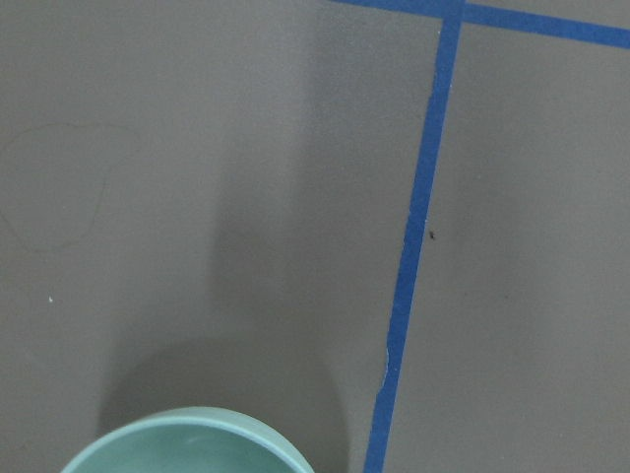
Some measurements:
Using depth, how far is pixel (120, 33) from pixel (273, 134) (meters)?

0.099 metres

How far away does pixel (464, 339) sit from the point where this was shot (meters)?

0.243 metres

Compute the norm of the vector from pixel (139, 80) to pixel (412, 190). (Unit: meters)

0.158 metres

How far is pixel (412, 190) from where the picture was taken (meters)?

0.242 metres

